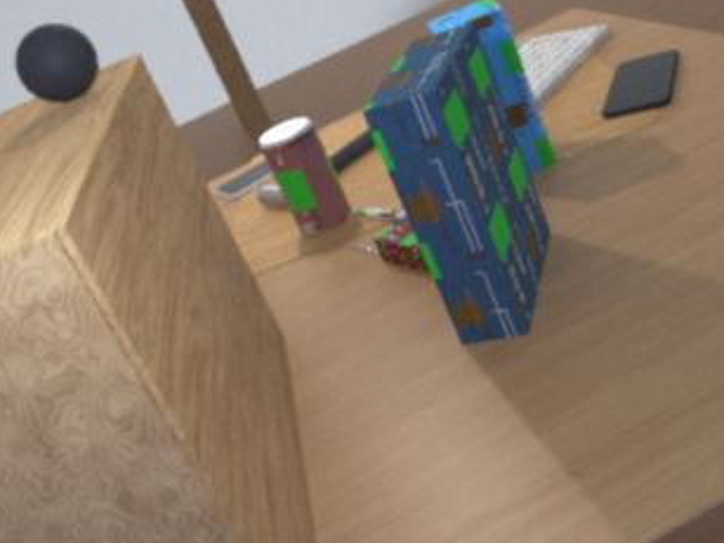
The phone located at (642, 86) and the ball located at (57, 62) sit about 67 cm from each other.
The surface at (564, 237) and the can located at (305, 175) sit about 32 cm from each other.
The surface at (12, 400) and the box located at (463, 182) sit about 36 cm from each other.
The surface at (187, 527) and the surface at (555, 109) sit about 79 cm from each other.
The surface at (140, 426) and the surface at (463, 223) sit about 33 cm from each other.
Relative to the camera, the phone located at (642, 86) sits at a depth of 102 cm.
In this photo, of the ball located at (57, 62) and the can located at (305, 175), the one closer to the camera is the ball.
